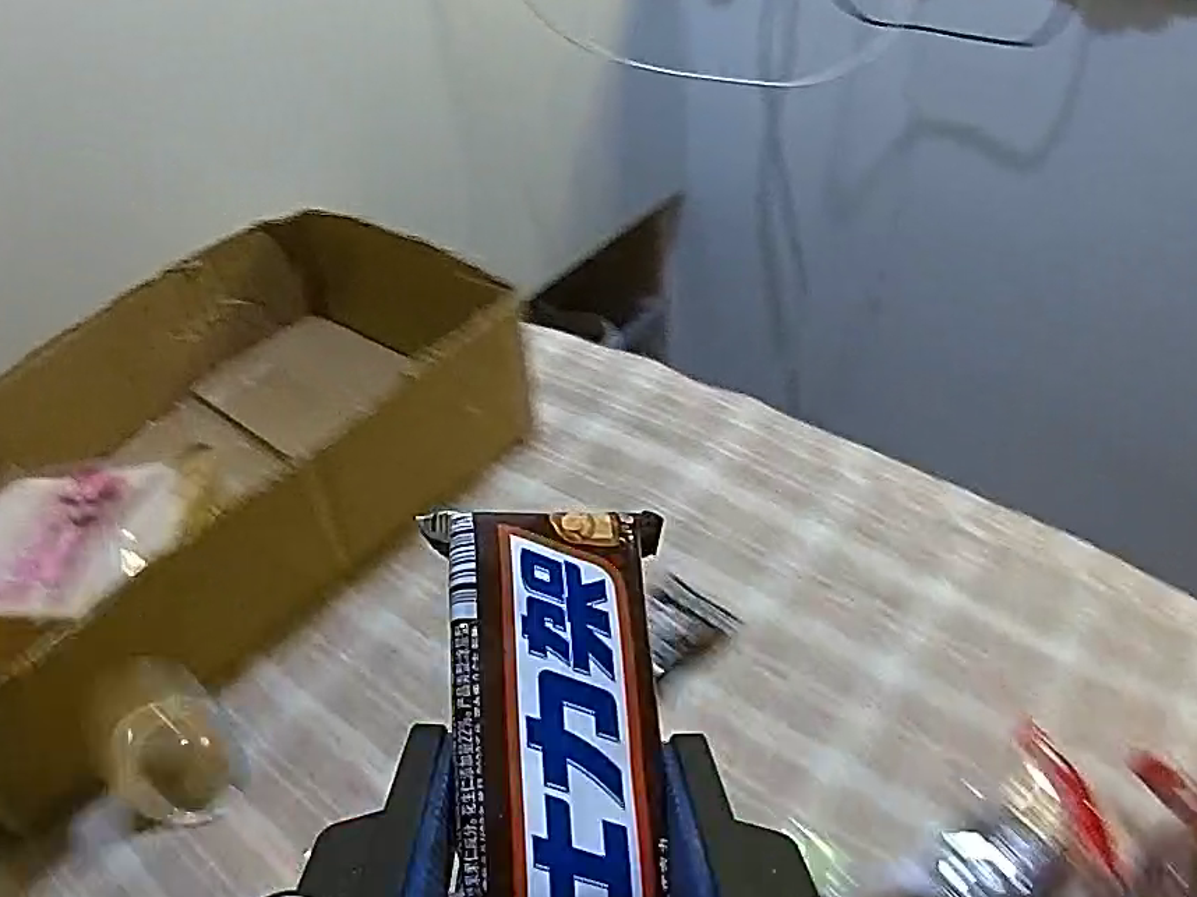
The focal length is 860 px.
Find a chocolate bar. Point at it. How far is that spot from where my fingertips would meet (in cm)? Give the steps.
Where the fingertips would meet: at (553, 774), depth ~ 12.9 cm
Chocolate bar: at (560, 780), depth ~ 10.3 cm
Ahead = object depth - fingertip depth = 10.3 - 12.9 = -2.6 cm
Right of the fingertips ~ 0.1 cm
Down from the fingertips ~ -0.7 cm
Straight-line distance = sqrt(ahead**2 + right**2 + down**2) = sqrt((-2.6)**2 + 0.1**2 + (-0.7)**2) = 2.7 cm
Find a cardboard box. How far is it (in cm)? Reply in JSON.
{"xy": [359, 364], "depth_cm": 37.9}
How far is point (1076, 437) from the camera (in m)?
0.639
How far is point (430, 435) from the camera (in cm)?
28.8
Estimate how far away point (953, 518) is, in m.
0.284
